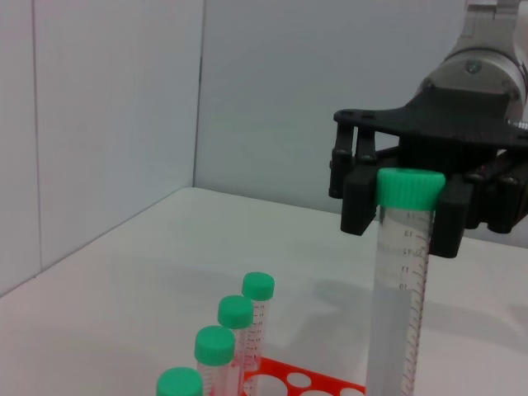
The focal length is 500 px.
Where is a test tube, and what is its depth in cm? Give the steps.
Location: (215, 340)
Opposite edges: (197, 360), (230, 360)
Size in pixels = 230 − 197 = 33 px
Physical size ≈ 1.7 cm
Distance = focal length × physical size / size in pixels = 500 × 1.7 / 33 = 25.8 cm
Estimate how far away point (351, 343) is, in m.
0.476
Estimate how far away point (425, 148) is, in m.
0.264
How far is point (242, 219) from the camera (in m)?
0.762
